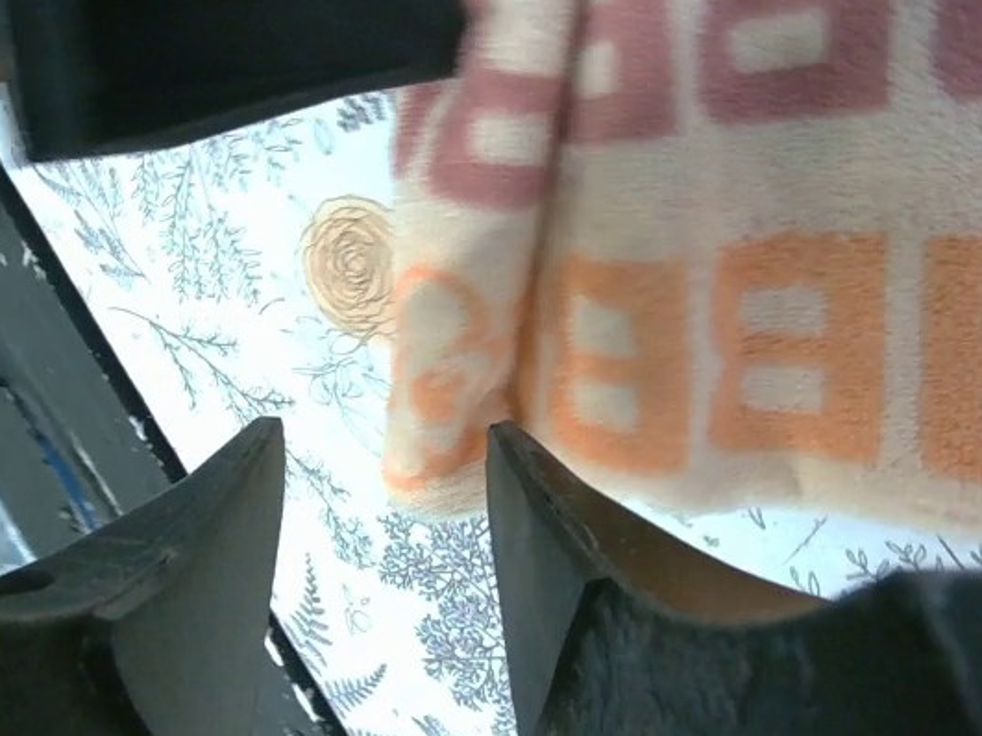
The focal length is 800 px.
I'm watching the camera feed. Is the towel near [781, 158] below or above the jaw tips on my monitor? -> Above
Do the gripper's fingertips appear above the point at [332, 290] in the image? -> No
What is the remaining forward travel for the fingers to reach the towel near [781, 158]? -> 1.2 in
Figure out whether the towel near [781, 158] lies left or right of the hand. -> Right
